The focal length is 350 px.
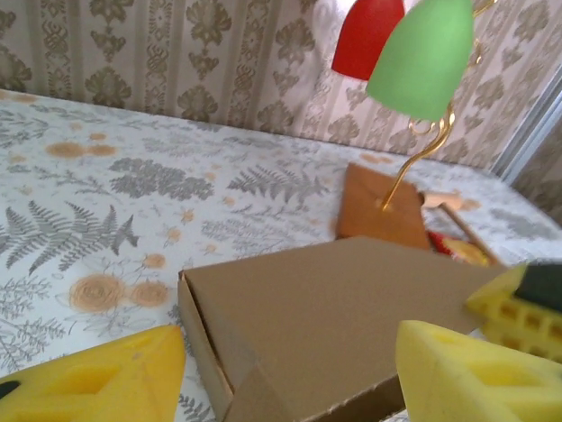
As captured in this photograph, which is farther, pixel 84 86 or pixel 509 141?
pixel 509 141

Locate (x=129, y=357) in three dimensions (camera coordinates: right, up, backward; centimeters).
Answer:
(-3.2, -3.1, -7.3)

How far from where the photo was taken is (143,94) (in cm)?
58.1

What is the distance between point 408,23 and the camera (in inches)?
12.10

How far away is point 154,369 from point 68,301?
245 mm

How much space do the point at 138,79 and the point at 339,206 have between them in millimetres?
383

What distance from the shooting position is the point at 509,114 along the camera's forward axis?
747 millimetres

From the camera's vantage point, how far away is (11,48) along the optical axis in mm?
510

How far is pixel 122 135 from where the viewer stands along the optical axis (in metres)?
0.503

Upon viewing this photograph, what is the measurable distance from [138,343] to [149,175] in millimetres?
391

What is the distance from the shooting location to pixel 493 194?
2.281 feet

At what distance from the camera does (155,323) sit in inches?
10.98

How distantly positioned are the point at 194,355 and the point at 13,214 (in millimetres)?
230

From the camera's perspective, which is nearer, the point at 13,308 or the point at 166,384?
the point at 166,384

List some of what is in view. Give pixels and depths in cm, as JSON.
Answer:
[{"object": "box", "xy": [335, 307], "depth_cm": 21.0}]

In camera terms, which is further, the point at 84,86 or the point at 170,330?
the point at 84,86

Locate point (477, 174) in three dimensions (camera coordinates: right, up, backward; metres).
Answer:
(0.434, 0.080, -0.765)

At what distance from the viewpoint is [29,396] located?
0.198 feet
